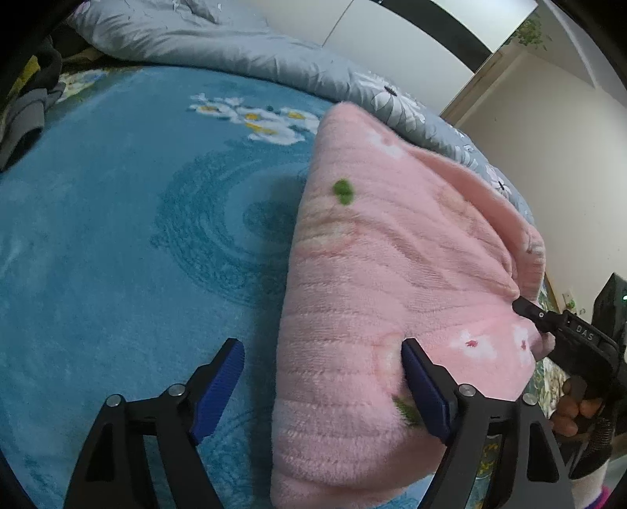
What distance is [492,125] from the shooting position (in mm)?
1918

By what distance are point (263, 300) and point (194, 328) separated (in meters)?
0.05

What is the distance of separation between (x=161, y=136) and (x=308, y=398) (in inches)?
11.12

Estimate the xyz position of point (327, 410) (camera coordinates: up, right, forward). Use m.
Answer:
(-0.050, 0.004, 0.080)

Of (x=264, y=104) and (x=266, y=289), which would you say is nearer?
(x=266, y=289)

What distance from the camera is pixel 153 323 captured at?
4.51 inches

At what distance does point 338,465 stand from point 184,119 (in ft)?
1.16

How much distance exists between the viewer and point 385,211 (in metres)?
0.12

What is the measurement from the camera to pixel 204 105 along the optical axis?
25.3 cm

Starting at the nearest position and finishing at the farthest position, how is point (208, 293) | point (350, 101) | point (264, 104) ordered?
point (208, 293) < point (264, 104) < point (350, 101)

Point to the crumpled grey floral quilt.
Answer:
(243,51)

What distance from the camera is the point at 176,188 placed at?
168 millimetres

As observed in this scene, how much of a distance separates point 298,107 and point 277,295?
1.180 ft

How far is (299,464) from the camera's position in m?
0.07

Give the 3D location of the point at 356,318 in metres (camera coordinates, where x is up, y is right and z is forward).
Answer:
(-0.018, 0.016, 0.097)

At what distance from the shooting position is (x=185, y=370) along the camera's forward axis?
11.1cm

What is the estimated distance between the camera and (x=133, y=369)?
9.7 centimetres

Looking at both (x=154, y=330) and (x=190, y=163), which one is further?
(x=190, y=163)
